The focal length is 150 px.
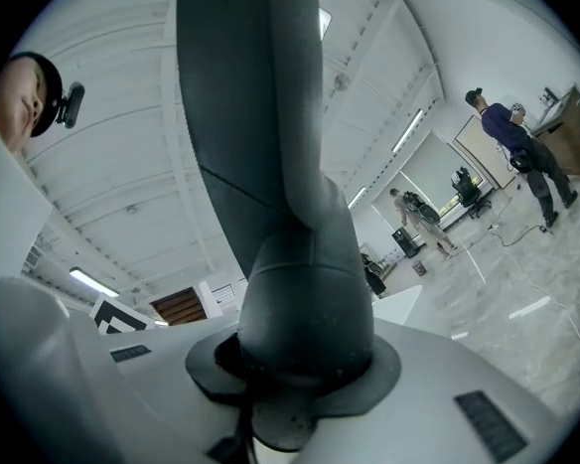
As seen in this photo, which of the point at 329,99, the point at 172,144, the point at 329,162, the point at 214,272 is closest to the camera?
the point at 172,144

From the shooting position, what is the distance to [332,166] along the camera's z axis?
9.505 ft

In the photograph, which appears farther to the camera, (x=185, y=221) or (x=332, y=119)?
(x=185, y=221)

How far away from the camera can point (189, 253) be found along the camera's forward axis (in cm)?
275.0

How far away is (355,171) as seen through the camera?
3.521 meters

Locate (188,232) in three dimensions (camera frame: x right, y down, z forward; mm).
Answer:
(-1751, 0, 2318)

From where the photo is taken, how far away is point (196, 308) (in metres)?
3.737

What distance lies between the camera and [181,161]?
123.9 cm

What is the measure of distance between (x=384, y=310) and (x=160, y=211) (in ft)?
9.705

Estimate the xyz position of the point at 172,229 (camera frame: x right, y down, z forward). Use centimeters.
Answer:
(-188.1, -4.7, 206.6)

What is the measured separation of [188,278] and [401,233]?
6.341 metres

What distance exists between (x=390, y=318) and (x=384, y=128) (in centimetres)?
371.2

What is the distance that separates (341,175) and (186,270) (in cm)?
444.1

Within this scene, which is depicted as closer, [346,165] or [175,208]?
[175,208]

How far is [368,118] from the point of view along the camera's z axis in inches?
87.02

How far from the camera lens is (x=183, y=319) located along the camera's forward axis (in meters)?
3.530

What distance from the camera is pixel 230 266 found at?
3793 mm

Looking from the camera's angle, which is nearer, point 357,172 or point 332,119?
point 332,119

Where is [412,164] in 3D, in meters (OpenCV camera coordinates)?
(3.876, -2.160, 3.694)

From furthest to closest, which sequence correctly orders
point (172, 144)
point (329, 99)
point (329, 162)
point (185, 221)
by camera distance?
1. point (329, 162)
2. point (185, 221)
3. point (329, 99)
4. point (172, 144)

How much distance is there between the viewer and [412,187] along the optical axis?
391.0 centimetres

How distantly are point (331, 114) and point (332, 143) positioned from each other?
672 millimetres

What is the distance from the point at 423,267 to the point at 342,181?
2.753 meters
